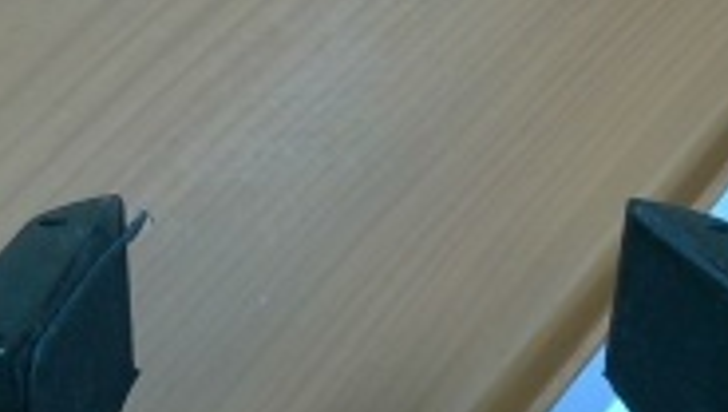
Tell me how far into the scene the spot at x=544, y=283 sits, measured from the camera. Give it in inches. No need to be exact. ~6 in
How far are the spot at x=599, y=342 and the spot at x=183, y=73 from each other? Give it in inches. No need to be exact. ~4 in
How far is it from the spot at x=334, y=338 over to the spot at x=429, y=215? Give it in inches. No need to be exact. ~1 in
